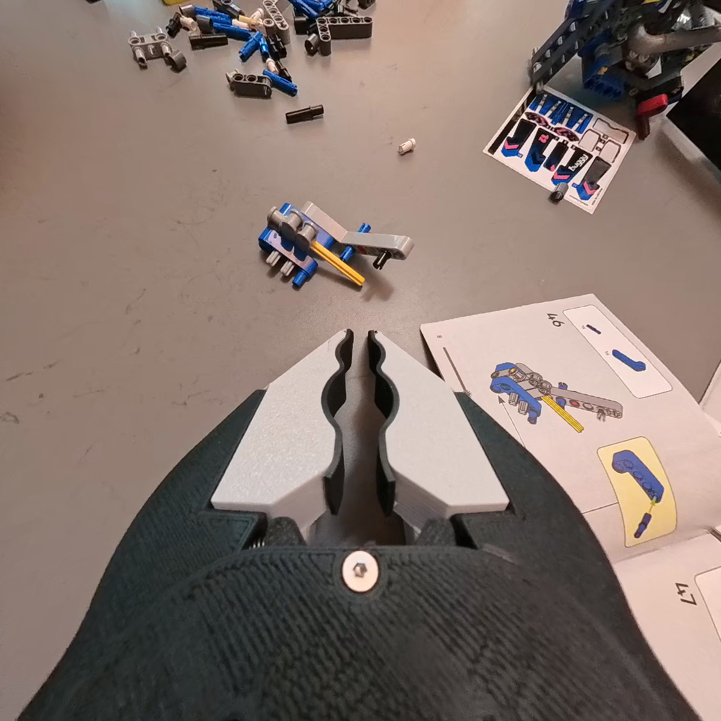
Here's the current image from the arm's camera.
depth from camera for the spot at column 9, row 86
(Unit: inches) -> 7.2 inches
Please report the distance between the lens and the spot at column 501, row 21. (Unit: inches) -> 9.2 inches
For this image, determine the depth of the spot at column 237, row 185. (Unit: inches) -> 6.9 inches
what is distance of the spot at column 18, row 145 to the camera
(Unit: inches) -> 6.7 inches
